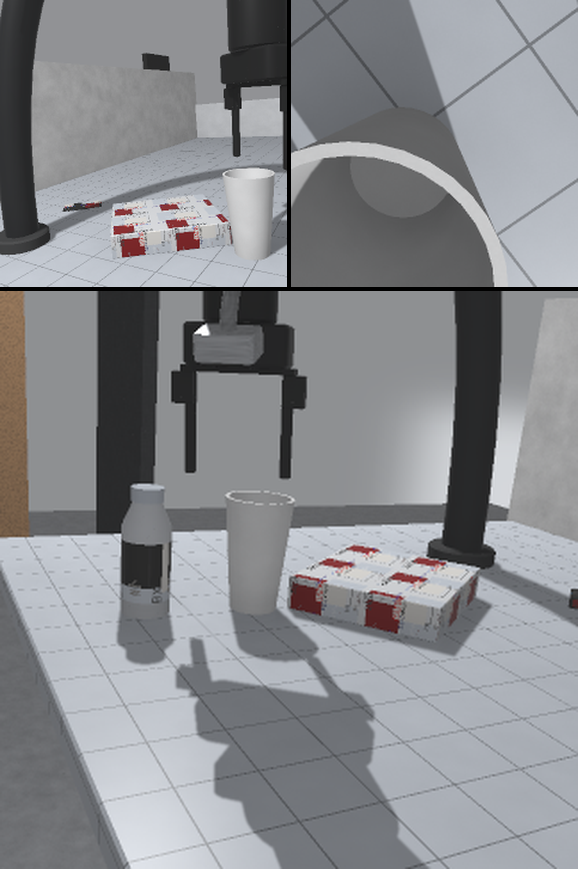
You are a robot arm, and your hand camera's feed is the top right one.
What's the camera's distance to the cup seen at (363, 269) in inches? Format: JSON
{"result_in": 7.9}
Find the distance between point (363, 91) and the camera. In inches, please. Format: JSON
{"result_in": 9.4}
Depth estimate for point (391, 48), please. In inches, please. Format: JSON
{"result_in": 9.2}
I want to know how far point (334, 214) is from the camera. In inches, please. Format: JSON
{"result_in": 8.4}
